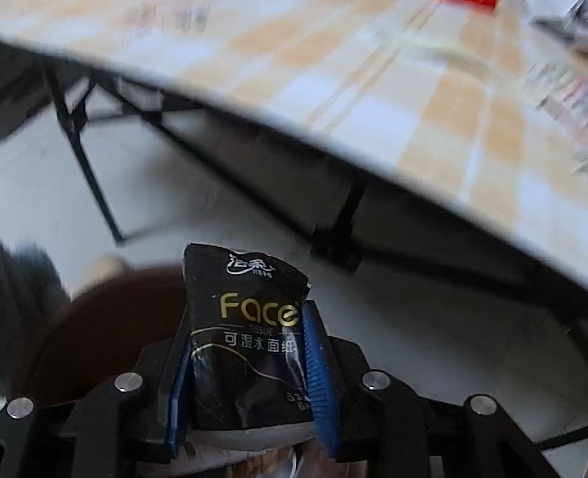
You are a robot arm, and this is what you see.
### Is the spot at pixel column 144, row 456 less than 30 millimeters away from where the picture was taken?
No

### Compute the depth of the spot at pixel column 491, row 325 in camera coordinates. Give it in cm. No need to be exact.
Roughly 63 centimeters

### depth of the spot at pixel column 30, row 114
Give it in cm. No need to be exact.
Roughly 89 centimeters

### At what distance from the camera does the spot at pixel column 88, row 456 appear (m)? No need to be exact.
Roughly 0.05 meters

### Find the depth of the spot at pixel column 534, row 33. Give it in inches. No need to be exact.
Roughly 10 inches

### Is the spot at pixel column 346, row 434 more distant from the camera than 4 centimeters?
Yes

